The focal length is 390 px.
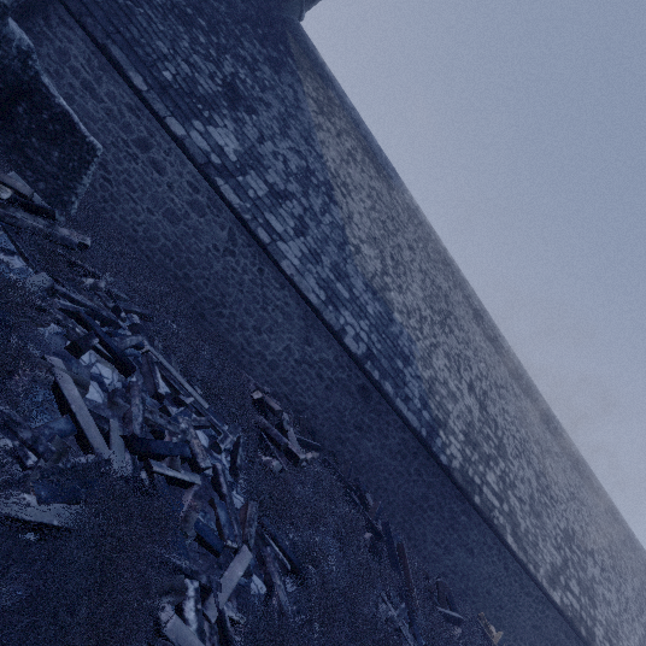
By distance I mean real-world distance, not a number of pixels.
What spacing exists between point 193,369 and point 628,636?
22.9 m

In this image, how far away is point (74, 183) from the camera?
706 centimetres

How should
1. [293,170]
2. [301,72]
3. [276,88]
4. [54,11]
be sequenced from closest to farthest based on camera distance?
[54,11] → [293,170] → [276,88] → [301,72]

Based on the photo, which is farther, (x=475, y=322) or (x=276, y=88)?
(x=475, y=322)

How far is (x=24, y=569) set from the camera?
8.19 ft

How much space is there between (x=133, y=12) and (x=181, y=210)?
4728 millimetres

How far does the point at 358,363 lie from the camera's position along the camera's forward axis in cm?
1074

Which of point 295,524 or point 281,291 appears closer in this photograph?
point 295,524

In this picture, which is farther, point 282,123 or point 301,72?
point 301,72

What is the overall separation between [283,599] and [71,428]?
3.22 meters

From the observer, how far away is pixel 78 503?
3.37 m

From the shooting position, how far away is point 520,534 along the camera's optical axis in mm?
13163

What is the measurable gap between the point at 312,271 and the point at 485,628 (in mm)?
13350

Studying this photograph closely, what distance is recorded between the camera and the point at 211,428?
268 inches

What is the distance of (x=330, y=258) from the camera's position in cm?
1144

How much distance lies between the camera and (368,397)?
438 inches

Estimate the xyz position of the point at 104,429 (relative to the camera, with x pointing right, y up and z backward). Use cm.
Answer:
(-241, -119, -440)

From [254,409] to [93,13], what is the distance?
9223mm

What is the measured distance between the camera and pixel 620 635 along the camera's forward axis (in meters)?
15.8

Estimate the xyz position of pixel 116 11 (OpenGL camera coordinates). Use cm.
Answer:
(-468, 710, -936)

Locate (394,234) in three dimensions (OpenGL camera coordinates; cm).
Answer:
(275, 333, -1456)

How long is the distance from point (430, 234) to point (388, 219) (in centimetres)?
325

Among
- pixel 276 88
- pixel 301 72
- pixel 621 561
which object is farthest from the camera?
pixel 621 561
